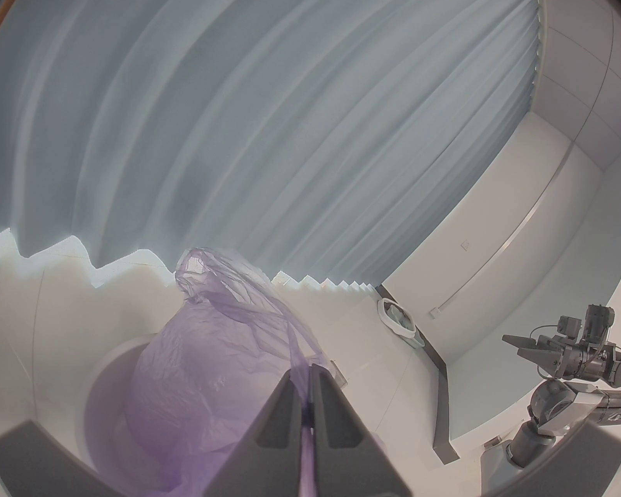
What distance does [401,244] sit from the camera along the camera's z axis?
148.1 centimetres

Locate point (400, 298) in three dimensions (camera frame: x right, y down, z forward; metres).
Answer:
(0.899, 0.483, 1.860)

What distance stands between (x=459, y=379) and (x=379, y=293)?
107.6 cm

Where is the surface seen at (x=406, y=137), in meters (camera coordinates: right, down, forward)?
(0.393, -0.459, 0.733)

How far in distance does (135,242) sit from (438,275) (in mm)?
2141

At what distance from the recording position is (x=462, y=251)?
1630mm

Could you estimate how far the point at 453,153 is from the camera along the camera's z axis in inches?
37.32

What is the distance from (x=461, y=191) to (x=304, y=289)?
158.4cm

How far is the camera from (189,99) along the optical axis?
310 millimetres

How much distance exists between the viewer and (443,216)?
166.5cm

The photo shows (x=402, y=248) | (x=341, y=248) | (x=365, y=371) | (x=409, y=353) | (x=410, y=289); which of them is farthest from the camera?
(x=410, y=289)

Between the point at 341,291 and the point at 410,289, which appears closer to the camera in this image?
the point at 341,291

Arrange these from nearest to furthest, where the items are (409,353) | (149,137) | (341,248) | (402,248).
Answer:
(149,137) < (341,248) < (409,353) < (402,248)

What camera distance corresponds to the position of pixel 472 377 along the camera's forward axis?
997 millimetres

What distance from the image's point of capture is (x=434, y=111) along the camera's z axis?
2.257 ft

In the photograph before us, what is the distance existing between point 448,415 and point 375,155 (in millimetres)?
1404

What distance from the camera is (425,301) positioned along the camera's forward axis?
1.733 metres

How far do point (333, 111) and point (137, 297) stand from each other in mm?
727

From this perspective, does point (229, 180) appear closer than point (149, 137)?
No

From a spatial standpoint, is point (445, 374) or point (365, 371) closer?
point (365, 371)

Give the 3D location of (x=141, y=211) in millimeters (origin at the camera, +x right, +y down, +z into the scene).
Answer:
(-417, -100, 402)

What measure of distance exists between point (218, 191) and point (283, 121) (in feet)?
0.845

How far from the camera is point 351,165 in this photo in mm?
682
